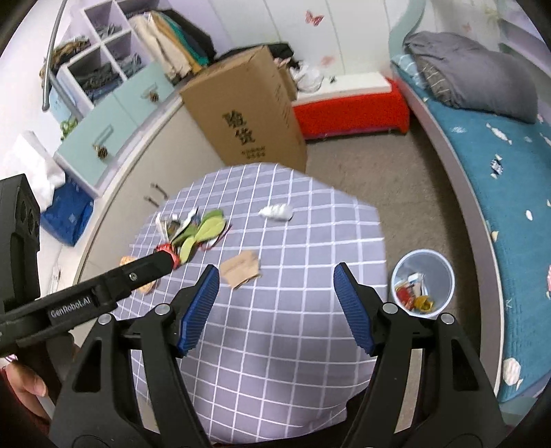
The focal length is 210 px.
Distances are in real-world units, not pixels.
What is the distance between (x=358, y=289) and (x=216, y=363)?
0.906 ft

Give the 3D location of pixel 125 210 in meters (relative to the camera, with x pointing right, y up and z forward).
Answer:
(-0.576, 0.008, 0.655)

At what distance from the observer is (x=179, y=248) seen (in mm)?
396

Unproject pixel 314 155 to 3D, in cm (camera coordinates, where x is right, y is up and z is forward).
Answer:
(25.4, 39.6, 143.3)

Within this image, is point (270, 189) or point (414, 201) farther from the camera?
point (414, 201)

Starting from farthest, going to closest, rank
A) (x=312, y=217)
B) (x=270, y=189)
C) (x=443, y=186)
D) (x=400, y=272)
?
1. (x=443, y=186)
2. (x=400, y=272)
3. (x=270, y=189)
4. (x=312, y=217)

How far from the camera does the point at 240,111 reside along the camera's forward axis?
0.953 metres

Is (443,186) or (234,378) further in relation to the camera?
(443,186)

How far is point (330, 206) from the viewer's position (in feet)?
1.094

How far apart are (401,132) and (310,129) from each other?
0.684 m

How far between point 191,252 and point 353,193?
99.7 centimetres

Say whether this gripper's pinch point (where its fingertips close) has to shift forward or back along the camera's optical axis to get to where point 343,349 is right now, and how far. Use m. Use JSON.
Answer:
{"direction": "forward", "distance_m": 0.081}

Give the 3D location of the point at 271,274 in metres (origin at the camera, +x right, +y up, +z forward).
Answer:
(-0.009, -0.090, 0.304)

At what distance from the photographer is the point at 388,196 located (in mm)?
1066

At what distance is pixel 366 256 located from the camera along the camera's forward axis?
267mm

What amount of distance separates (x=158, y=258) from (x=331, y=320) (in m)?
0.211

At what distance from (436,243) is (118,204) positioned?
1386 millimetres

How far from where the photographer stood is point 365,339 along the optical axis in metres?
0.064

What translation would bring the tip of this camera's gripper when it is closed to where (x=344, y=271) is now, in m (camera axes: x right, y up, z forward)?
(0.033, 0.006, -0.025)

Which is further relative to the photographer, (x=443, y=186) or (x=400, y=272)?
(x=443, y=186)

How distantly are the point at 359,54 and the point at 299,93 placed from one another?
559 mm

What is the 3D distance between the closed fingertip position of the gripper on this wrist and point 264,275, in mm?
187

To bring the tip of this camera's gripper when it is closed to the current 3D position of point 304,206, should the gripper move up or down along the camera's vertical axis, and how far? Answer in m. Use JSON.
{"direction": "up", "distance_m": 0.046}

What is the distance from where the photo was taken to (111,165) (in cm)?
67.7

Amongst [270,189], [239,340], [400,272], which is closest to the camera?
[239,340]

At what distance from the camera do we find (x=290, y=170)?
41.2cm

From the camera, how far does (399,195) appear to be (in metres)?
1.039
